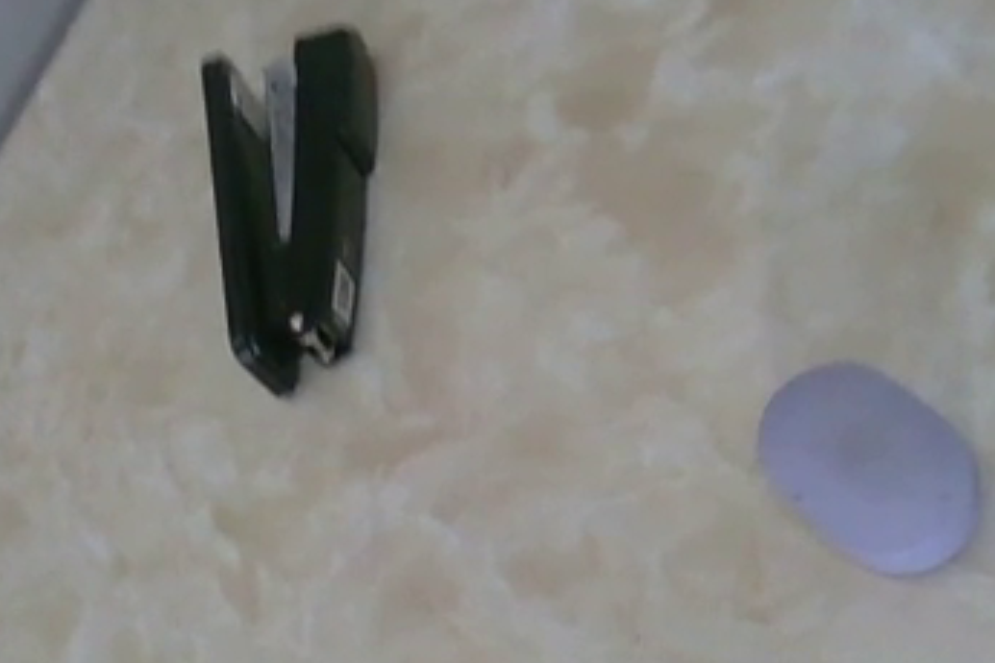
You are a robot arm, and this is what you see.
### Is the black stapler more than 1 in wide, edge to edge? (yes/no)
Yes

### How far is the black stapler from where the picture was taken? No need to be exact. Use a full sentence.
The distance from the camera to the black stapler comes out to 17 in.

